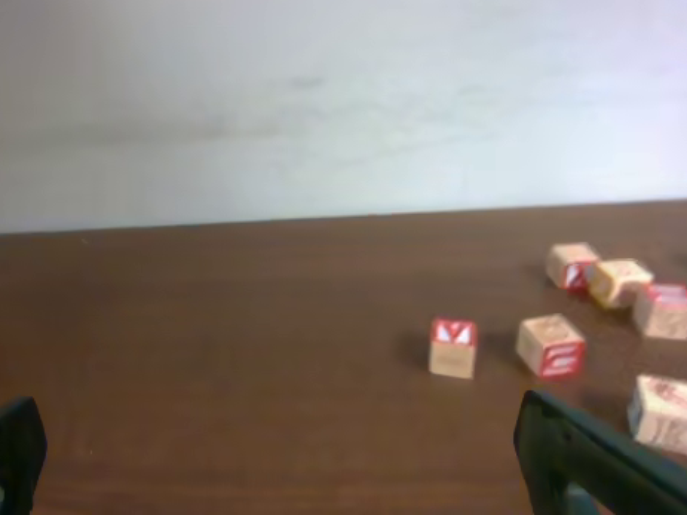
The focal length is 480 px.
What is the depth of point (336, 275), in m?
0.499
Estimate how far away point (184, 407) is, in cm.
35.3
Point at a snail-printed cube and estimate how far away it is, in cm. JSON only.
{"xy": [669, 307], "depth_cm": 35.5}
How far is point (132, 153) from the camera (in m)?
0.619
